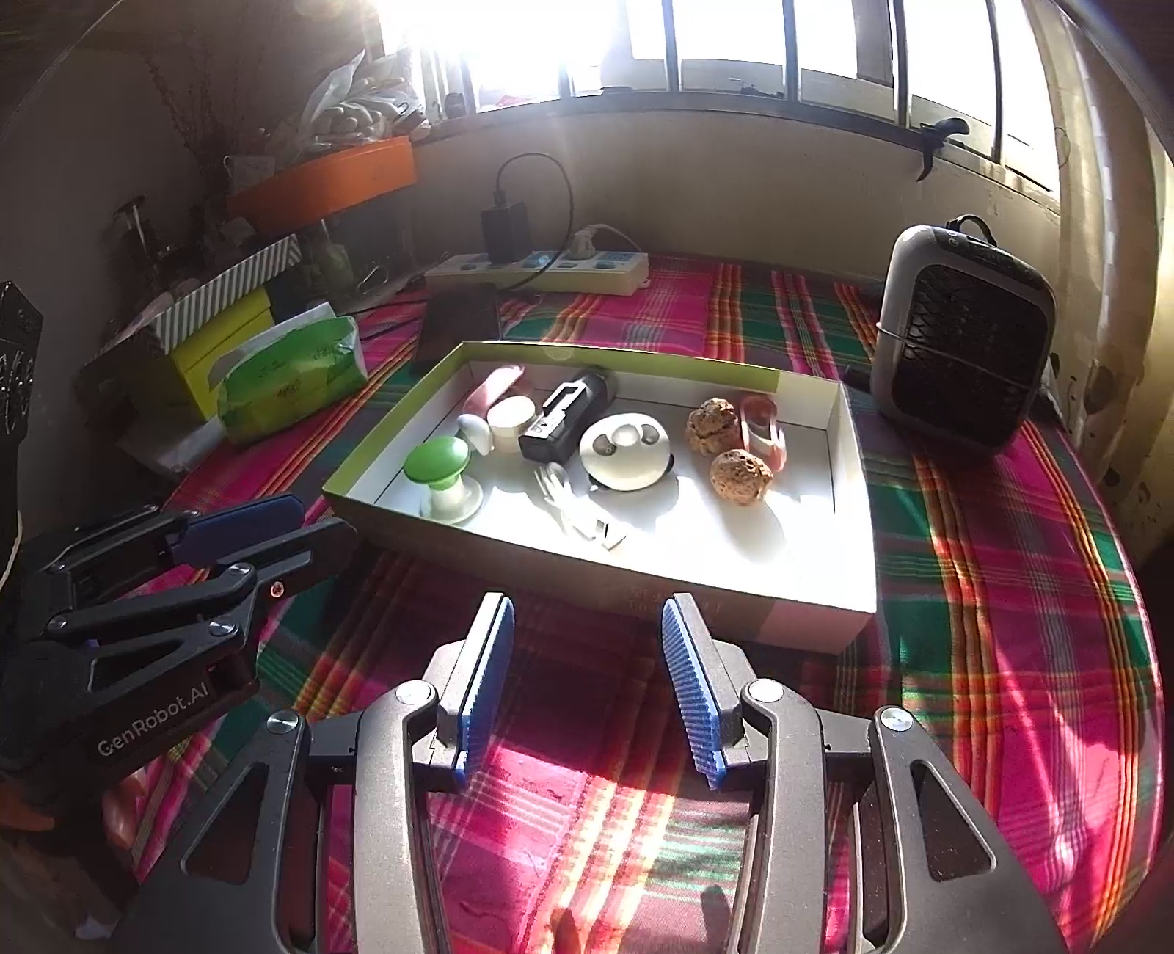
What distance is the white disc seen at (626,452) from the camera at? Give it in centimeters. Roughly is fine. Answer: 22 centimeters.
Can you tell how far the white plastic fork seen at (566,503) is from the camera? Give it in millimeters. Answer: 219 millimeters.
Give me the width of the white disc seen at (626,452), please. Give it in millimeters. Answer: 45 millimeters.
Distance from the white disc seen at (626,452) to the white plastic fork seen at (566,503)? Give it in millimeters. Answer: 38 millimeters.
